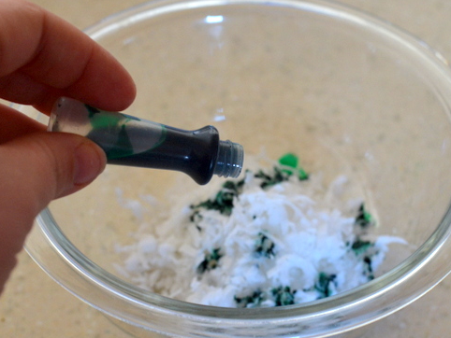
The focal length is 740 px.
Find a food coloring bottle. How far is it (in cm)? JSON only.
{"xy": [149, 142], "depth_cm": 24.9}
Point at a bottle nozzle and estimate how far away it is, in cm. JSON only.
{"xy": [229, 160], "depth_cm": 26.6}
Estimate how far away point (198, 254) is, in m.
0.305
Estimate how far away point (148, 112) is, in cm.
35.6
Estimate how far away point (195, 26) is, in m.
0.344
